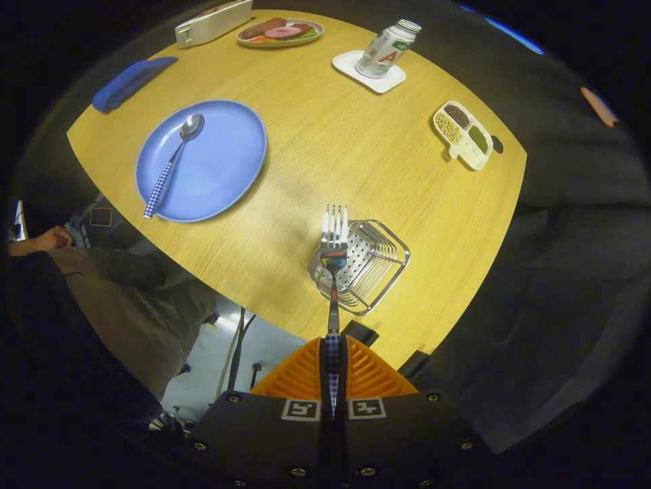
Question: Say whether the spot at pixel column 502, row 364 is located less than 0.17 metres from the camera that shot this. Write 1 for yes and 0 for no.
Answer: 0

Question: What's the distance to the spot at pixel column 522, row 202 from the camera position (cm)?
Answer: 42.2 centimetres

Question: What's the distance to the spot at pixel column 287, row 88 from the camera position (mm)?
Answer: 283 millimetres

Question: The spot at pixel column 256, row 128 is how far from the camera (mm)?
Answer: 262 millimetres

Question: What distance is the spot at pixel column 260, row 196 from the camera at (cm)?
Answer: 29.0 centimetres

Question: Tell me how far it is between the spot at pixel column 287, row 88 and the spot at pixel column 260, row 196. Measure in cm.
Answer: 22.9 centimetres

